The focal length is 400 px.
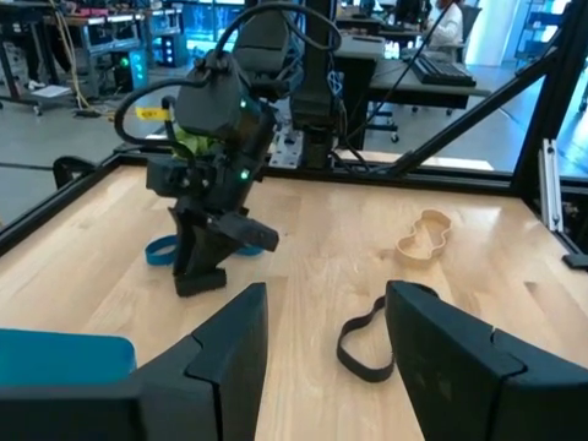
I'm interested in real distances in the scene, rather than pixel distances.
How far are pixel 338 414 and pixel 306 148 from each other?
48.1 centimetres

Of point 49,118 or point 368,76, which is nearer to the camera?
point 368,76

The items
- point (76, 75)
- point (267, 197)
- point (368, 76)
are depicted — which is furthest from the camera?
point (76, 75)

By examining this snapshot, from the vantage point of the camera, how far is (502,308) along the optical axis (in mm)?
427

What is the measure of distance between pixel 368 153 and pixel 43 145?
3.208 metres

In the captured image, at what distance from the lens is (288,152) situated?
0.746 m

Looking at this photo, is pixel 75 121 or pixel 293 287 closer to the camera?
pixel 293 287

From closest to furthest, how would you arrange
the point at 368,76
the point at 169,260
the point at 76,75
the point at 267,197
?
the point at 169,260 → the point at 267,197 → the point at 368,76 → the point at 76,75

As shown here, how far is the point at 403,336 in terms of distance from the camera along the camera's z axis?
0.306ft

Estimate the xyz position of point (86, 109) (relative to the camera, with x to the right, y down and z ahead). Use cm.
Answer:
(-212.8, -113.6, 401.8)

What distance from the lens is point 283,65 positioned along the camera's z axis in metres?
0.404

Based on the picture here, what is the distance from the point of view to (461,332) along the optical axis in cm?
7.4

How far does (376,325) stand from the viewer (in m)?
0.397

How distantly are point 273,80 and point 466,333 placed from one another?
14.26 inches

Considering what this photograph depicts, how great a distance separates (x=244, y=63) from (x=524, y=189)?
20.49 inches

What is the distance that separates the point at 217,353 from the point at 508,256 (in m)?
0.539

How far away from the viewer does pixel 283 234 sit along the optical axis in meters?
0.541

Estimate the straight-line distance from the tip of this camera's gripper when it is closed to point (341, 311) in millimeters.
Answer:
313

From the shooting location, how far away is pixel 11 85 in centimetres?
387.6

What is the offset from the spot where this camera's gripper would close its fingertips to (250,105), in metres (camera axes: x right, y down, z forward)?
(-0.049, -0.127, 0.259)

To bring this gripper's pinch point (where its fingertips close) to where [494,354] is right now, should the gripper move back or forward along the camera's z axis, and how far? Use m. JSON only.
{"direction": "back", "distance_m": 0.044}

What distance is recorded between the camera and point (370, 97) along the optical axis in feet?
4.047

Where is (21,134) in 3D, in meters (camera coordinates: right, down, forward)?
(-2.332, -0.739, 3.332)

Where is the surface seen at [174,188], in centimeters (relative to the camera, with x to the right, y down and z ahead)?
(-11.6, -3.1, 38.3)

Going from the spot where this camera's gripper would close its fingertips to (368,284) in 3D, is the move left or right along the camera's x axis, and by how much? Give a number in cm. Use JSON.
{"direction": "right", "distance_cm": 7.6}

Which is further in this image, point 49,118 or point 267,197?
point 49,118

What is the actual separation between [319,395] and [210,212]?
197 millimetres
